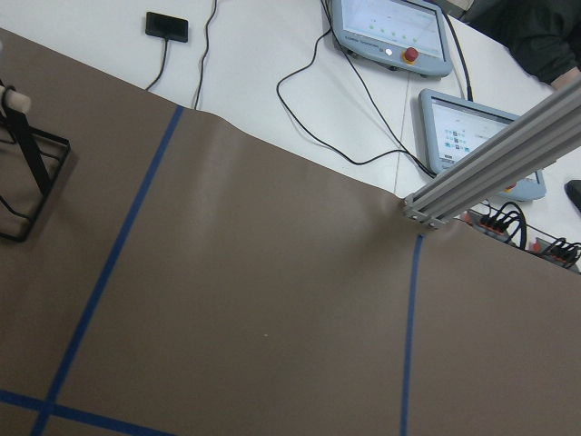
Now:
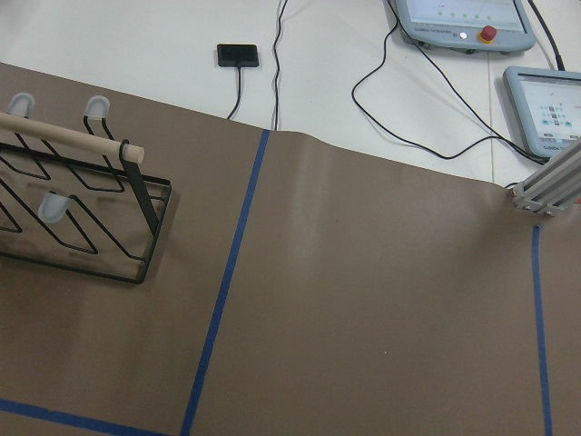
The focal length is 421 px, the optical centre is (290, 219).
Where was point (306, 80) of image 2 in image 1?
[234, 65]
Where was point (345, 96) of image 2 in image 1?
[270, 88]
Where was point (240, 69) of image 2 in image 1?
[167, 41]
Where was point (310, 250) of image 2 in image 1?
[208, 230]
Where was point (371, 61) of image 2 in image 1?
[301, 59]
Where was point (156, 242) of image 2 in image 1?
[45, 201]
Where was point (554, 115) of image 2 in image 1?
[456, 140]
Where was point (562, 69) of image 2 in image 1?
[470, 100]
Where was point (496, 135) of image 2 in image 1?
[403, 150]
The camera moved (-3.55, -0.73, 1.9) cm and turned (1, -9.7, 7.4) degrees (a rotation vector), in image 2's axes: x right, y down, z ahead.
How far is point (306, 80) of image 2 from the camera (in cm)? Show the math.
In image 1: (234, 65)
Lens distortion: small
With the camera's turn undone = (234, 65) rotated by (-1, 9.7, -7.4) degrees = (287, 79)
Disparity in x = 287 - 306 = -19 px
Pixels from centre = 287 - 290 = -3 px
Depth = (focal length * move right - pixels from centre * move ahead) / disparity = (421 * (-3.55) - (-3) * 1.9) / (-19) = (-1494.55 - (-5.7)) / (-19) = -1488.85 / (-19) = 78.4 cm
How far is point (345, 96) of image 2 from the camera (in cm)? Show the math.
In image 1: (270, 88)
Lens distortion: small
With the camera's turn undone = (270, 88) rotated by (-1, 9.7, -7.4) degrees = (325, 95)
Disparity in x = 325 - 345 = -20 px
Pixels from centre = 325 - 290 = 35 px
Depth = (focal length * move right - pixels from centre * move ahead) / disparity = (421 * (-3.55) - 35 * 1.9) / (-20) = (-1494.55 - 66.5) / (-20) = -1561.05 / (-20) = 78.1 cm
